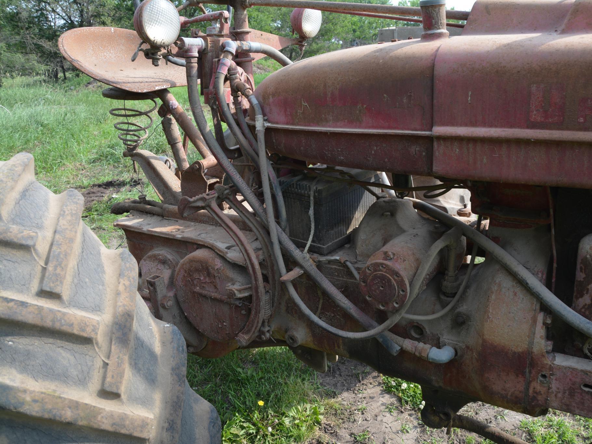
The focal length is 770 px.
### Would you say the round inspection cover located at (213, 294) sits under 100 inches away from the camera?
yes

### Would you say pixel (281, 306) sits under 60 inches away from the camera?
no

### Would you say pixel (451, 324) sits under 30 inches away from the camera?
no

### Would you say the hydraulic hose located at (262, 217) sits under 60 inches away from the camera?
no

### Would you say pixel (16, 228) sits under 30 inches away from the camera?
no

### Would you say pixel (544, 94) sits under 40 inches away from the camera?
no

